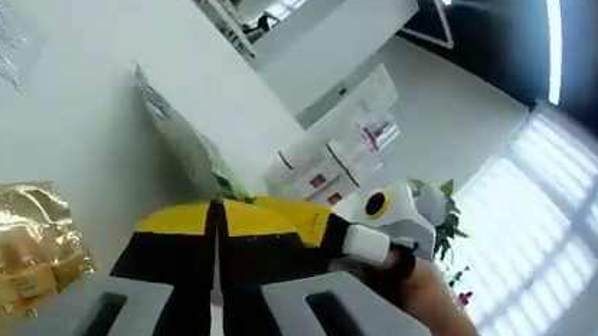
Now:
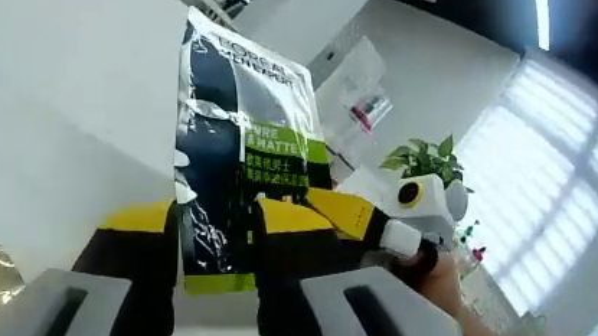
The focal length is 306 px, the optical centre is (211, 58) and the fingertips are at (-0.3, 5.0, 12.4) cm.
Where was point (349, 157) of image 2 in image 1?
[354, 173]
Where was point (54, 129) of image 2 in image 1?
[98, 100]
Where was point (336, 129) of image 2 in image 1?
[346, 145]
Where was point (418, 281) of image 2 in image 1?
[397, 292]
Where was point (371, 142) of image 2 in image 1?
[376, 162]
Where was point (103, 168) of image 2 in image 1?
[140, 141]
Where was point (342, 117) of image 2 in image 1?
[353, 135]
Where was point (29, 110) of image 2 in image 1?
[82, 79]
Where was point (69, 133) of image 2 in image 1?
[111, 106]
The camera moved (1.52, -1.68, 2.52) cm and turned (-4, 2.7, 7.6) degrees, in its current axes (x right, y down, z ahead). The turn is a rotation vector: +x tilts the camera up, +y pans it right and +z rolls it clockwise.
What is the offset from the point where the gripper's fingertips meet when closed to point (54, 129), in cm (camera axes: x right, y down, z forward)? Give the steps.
Match in image 1: (98, 100)
Lens distortion: too large to triangulate
Depth ≈ 14.7 cm
Right of the camera ≈ -8.6 cm
Down from the camera ≈ 3.8 cm
Offset = (right, down, depth) - fingertips = (-8.6, 3.8, 14.7) - (-0.3, 5.0, 12.4) = (-8.3, -1.2, 2.3) cm
Would closing now pinch that exact spot? no
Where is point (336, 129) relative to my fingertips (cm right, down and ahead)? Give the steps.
Match in image 1: (346, 145)
Lens distortion: too large to triangulate
Depth ≈ 27.8 cm
Right of the camera ≈ 12.3 cm
Down from the camera ≈ 6.9 cm
Offset = (right, down, depth) - fingertips = (12.3, 6.9, 27.8) - (-0.3, 5.0, 12.4) = (12.6, 1.9, 15.4) cm
Would closing now pinch that exact spot? no
